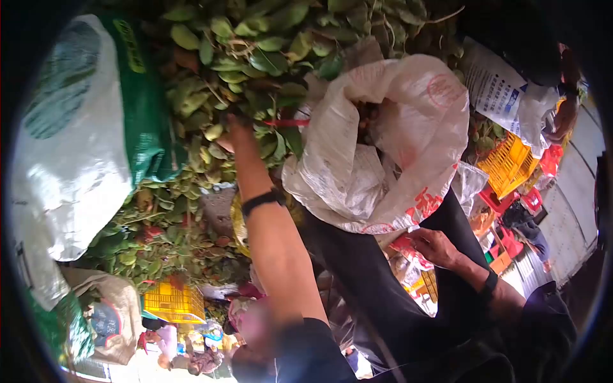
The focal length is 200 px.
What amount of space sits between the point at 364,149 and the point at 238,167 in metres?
0.243

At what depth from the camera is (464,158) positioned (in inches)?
23.63

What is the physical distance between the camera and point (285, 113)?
0.408 meters

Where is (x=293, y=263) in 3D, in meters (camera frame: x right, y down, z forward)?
(-0.024, 0.080, 0.243)

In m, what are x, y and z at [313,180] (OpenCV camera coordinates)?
(0.002, -0.035, 0.339)

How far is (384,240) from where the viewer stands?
1315 millimetres

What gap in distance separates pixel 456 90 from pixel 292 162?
0.369 meters

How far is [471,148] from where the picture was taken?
557mm

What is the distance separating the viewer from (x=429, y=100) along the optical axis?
28.0cm

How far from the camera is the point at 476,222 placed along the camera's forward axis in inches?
68.97

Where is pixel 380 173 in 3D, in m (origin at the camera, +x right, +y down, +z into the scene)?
(0.139, -0.055, 0.379)

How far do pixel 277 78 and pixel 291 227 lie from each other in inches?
10.99

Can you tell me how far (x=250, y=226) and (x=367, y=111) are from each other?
1.151ft

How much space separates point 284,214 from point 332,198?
0.300ft

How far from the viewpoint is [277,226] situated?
264 mm

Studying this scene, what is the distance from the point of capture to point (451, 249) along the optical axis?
0.320 m

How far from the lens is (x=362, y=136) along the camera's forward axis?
0.451 metres
